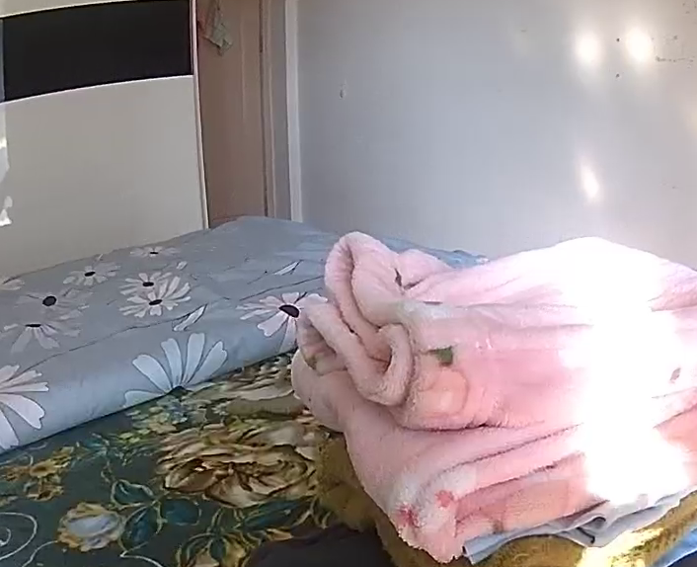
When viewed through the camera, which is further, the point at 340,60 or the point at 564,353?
the point at 340,60

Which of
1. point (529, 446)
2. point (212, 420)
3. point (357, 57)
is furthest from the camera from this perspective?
point (357, 57)

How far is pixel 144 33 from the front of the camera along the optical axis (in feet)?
6.288

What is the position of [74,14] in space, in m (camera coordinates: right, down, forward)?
(-0.906, -0.956, 1.760)

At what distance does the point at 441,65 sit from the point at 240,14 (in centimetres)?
167.3

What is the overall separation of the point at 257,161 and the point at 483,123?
1.881 metres

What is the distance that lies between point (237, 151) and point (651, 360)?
3.903 meters

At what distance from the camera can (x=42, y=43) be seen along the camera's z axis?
172.4 centimetres

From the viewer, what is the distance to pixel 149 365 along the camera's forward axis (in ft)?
2.578

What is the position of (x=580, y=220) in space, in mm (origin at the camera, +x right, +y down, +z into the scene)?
(879, -271, 2221)

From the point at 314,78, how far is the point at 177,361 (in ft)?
10.222

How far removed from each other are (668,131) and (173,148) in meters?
1.694

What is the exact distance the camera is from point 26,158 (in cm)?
177.5

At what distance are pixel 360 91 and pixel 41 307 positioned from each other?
8.104ft

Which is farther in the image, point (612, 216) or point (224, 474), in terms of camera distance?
point (612, 216)

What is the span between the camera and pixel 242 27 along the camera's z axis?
372.7 cm

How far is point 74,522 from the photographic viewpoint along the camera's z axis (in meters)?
0.533

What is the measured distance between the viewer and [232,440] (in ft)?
2.210

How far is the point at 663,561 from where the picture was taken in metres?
0.312

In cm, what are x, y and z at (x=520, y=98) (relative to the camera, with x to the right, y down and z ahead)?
(68.5, -79.1, 236.2)

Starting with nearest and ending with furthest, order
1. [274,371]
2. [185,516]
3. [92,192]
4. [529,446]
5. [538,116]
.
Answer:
[529,446] → [185,516] → [274,371] → [92,192] → [538,116]

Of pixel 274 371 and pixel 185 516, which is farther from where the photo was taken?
pixel 274 371

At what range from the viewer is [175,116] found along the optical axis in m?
2.049
